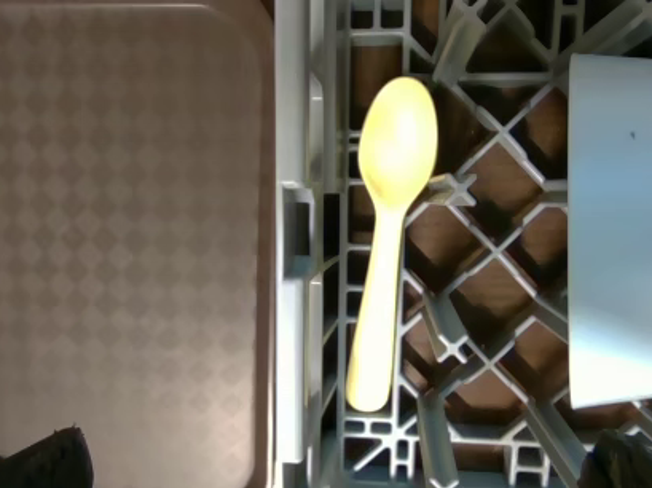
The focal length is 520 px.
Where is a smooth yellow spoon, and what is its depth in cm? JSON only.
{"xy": [397, 134], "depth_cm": 21.2}
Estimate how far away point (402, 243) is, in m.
0.241
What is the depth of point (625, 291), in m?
0.134
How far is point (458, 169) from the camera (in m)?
0.240
